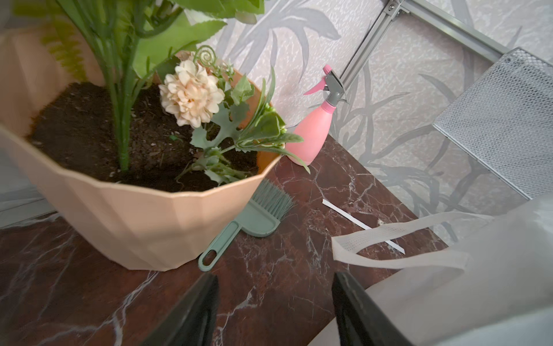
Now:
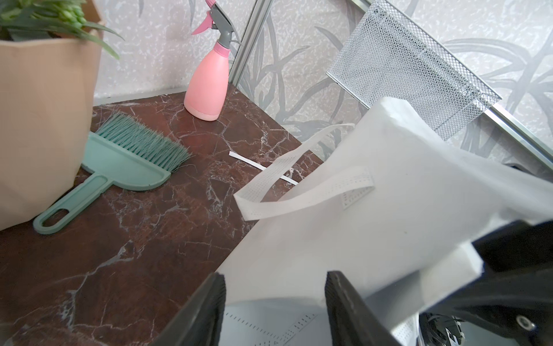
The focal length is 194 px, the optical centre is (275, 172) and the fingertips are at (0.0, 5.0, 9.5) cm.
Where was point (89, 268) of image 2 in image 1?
[229, 309]
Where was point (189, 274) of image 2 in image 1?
[298, 332]
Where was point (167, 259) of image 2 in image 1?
[281, 311]
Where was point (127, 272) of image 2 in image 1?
[253, 319]
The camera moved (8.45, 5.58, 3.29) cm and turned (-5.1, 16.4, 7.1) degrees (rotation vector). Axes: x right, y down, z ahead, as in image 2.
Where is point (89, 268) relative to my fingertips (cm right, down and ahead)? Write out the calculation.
Match in image 1: (229, 309)
Lens distortion: small
With the camera's turn undone = (229, 309) rotated by (5.1, -16.4, -7.1) degrees = (187, 305)
Disparity in x = 187 - 89 = 98 px
Pixels from centre = 187 - 275 = -88 px
Depth = (focal length * move right - pixels from centre * move ahead) / disparity = (194 * 8.45 - (-88) * 3.29) / 98 = (1639.3 - (-289.52)) / 98 = 1928.82 / 98 = 19.7 cm
Right of the camera: about -19.0 cm
Down from the camera: about 9.2 cm
From the fingertips = (right, down, depth) - fingertips = (-19.0, 9.2, 19.7) - (0.0, 5.0, 9.5) = (-19.0, 4.2, 10.2) cm
If I closed now, would that point be between the fingertips? no
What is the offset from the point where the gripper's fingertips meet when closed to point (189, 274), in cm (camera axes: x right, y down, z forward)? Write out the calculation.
Match in image 1: (298, 332)
Lens distortion: small
With the camera's turn undone = (298, 332) rotated by (5.1, -16.4, -7.1) degrees = (260, 304)
Disparity in x = 260 - 189 = 71 px
Pixels from centre = 260 - 275 = -15 px
Depth = (focal length * move right - pixels from centre * move ahead) / disparity = (194 * 8.45 - (-15) * 3.29) / 71 = (1639.3 - (-49.35)) / 71 = 1688.65 / 71 = 23.8 cm
Right of the camera: about -10.6 cm
Down from the camera: about 11.7 cm
From the fingertips = (right, down, depth) - fingertips = (-10.6, 11.7, 23.8) - (0.0, 5.0, 9.5) = (-10.6, 6.7, 14.3) cm
If I closed now, would that point be between the fingertips? no
